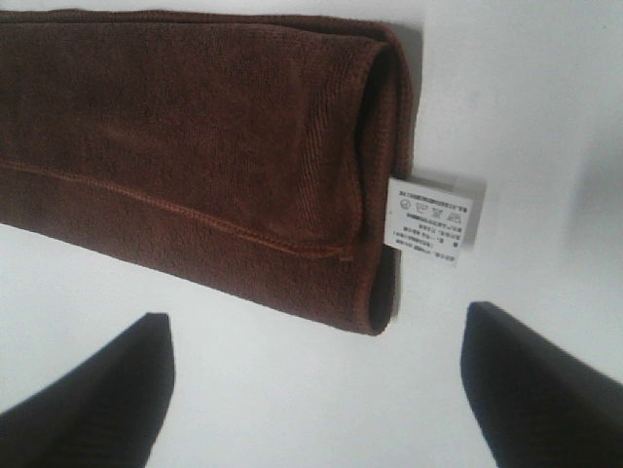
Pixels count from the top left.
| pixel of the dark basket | no dark basket in view |
| the spot at (138, 260) z distance from camera | 25 centimetres |
| the care label depth (from camera) | 17 centimetres |
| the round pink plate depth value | not in this picture |
